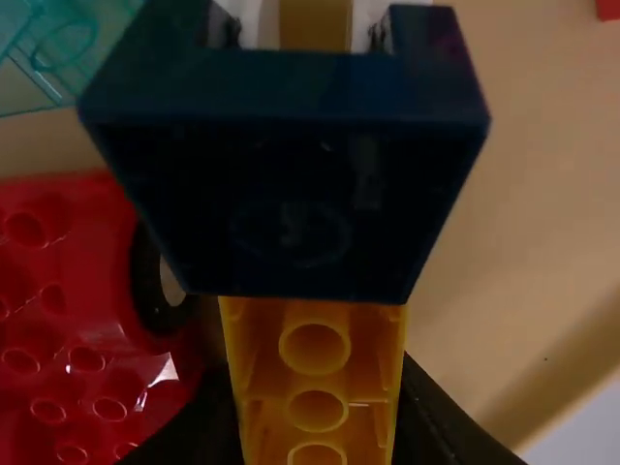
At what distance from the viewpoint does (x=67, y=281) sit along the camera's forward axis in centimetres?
7.3

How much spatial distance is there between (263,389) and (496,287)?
0.065 metres

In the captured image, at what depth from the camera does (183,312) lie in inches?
3.58

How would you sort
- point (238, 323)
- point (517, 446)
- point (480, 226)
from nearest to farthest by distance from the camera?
point (238, 323) → point (480, 226) → point (517, 446)

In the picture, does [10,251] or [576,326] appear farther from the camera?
[576,326]

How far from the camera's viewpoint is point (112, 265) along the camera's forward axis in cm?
7.2

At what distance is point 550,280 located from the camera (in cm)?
9.7

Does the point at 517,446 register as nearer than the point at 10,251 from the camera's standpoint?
No

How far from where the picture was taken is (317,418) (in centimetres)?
7.4

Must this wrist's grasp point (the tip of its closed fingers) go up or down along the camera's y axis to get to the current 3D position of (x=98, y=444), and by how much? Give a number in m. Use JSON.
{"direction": "down", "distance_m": 0.019}

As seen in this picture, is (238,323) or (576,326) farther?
(576,326)

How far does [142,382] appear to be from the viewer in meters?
0.091

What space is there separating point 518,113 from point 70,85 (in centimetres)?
9.6

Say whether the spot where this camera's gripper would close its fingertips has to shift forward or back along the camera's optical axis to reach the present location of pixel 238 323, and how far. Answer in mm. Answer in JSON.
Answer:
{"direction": "back", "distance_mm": 29}

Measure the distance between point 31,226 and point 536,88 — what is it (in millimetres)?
107

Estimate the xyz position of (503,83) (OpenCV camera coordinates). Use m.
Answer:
(0.039, -0.032, 0.079)

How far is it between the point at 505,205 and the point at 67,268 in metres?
0.096

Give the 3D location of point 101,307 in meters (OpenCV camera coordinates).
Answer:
(-0.042, 0.014, 0.073)

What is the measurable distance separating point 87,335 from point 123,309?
0.011 metres

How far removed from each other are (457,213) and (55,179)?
0.289 feet

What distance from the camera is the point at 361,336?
0.075 m

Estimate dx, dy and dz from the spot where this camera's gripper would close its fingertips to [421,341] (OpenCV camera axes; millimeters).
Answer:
(29, -4, 13)

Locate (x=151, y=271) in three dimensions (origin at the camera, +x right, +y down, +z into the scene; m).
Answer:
(-0.035, 0.007, 0.079)

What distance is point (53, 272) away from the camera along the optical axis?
0.249 feet

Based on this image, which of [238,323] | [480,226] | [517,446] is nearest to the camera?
[238,323]

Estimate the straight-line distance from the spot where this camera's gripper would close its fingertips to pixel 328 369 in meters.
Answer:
0.027

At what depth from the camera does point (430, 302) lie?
102 millimetres
